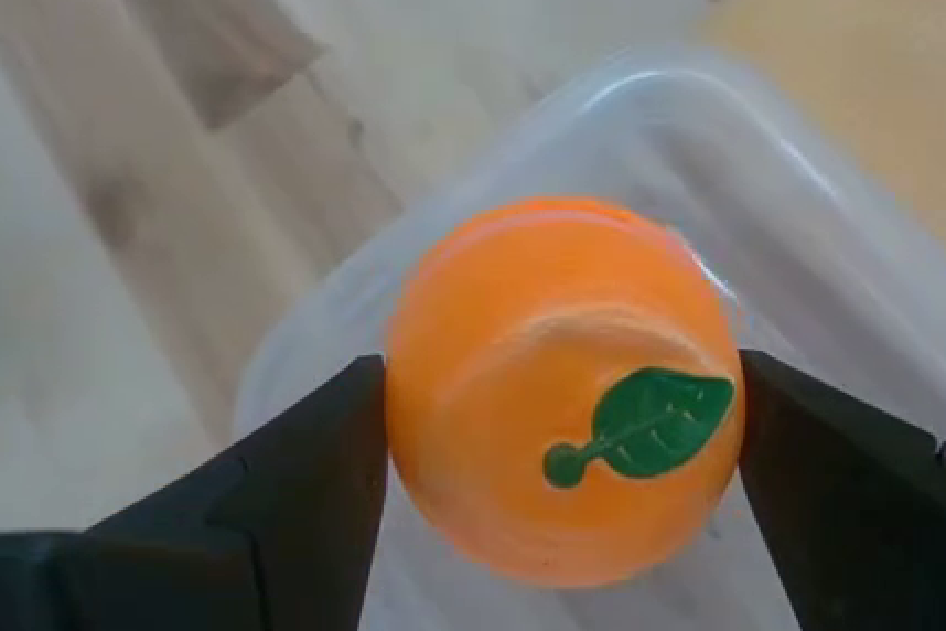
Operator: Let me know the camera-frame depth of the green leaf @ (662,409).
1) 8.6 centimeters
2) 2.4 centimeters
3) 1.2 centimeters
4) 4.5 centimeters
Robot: 1
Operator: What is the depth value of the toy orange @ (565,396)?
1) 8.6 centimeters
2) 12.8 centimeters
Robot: 1
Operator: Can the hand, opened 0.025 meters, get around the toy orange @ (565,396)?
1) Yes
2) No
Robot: 2
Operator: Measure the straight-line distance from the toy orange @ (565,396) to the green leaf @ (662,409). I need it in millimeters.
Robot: 12 millimeters.
